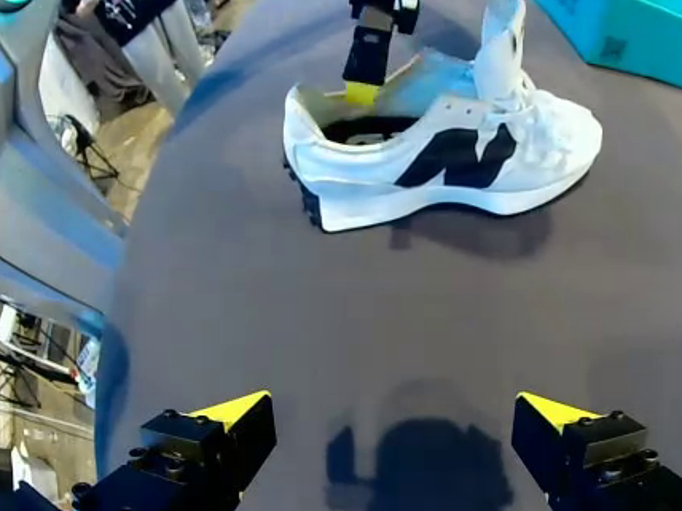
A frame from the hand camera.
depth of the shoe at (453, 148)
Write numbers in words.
twenty-two centimetres
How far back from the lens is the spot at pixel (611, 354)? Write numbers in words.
nineteen centimetres
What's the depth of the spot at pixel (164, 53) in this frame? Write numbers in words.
one hundred twenty-five centimetres
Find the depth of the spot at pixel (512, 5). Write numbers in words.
fifteen centimetres
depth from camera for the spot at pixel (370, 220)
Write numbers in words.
twenty-eight centimetres
